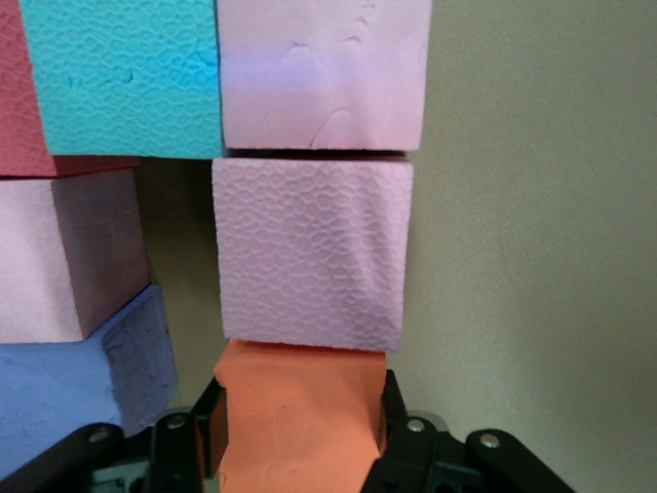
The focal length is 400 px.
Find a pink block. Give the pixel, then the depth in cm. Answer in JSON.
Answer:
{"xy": [308, 258], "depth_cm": 12.1}

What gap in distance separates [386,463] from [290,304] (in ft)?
0.18

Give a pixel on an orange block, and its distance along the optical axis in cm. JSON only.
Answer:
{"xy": [298, 421], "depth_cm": 13.7}

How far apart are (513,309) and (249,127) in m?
0.14

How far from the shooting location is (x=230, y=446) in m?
0.14

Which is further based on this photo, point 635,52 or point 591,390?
point 591,390

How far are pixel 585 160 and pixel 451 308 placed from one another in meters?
0.08

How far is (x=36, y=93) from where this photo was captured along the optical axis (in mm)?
121

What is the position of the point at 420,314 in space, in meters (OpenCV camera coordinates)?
(0.042, 0.030, 0.188)

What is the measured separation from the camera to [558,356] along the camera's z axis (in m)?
0.18

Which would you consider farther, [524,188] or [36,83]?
[524,188]

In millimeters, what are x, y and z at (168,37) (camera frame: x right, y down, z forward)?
(-46, -60, 112)

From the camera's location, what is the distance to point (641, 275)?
0.556 feet

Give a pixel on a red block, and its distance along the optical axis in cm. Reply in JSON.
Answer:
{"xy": [21, 92], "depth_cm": 12.3}

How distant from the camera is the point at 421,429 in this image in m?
0.11

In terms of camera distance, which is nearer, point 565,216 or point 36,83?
point 36,83

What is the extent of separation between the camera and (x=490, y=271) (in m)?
0.18

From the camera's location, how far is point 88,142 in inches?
4.83

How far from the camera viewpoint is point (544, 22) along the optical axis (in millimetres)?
149

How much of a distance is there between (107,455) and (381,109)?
0.12 meters
